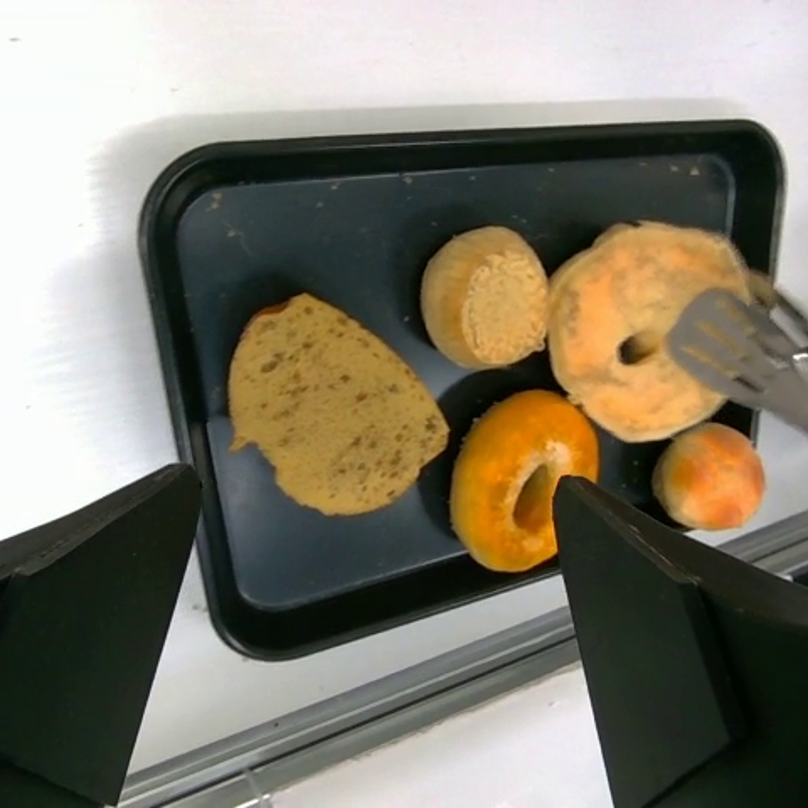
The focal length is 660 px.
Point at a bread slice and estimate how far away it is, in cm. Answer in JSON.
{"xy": [349, 428], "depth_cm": 30.2}
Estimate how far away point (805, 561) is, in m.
0.512
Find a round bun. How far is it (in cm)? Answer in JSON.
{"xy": [621, 293], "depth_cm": 32.4}
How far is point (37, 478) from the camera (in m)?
0.279
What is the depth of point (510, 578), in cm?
37.2
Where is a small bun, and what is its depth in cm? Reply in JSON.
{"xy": [707, 475], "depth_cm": 38.3}
